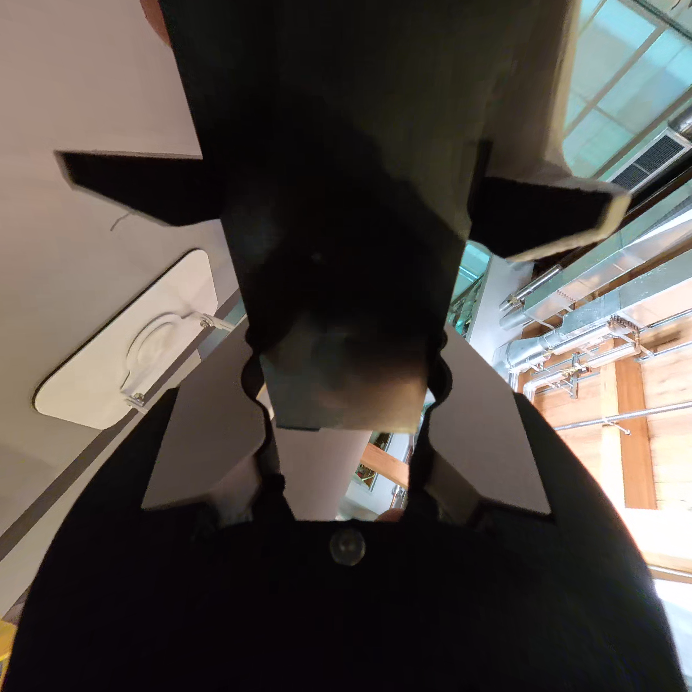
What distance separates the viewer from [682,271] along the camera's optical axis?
2.15 meters

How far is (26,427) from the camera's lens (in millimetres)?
260

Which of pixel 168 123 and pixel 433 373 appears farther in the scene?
pixel 168 123

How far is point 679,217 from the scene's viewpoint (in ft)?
7.76

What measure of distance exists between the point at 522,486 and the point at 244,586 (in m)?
0.06

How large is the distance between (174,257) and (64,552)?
0.33 meters

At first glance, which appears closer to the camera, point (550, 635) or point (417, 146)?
point (550, 635)

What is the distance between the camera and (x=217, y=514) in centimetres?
6.3

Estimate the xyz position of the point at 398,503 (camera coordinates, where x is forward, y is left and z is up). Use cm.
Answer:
(389.5, -70.3, -211.0)

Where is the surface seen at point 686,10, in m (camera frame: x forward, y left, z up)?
(2.868, -3.367, 3.310)

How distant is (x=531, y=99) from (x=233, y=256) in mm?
85

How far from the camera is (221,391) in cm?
8.7

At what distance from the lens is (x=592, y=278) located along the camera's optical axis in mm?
3076

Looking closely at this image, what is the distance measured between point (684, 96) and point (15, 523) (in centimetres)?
586.5

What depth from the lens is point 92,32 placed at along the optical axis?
156 mm

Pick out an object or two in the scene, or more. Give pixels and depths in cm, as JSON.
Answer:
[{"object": "white base plate", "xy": [123, 355], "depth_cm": 32.5}]

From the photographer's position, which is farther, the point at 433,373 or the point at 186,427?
the point at 433,373

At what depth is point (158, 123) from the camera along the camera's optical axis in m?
0.22
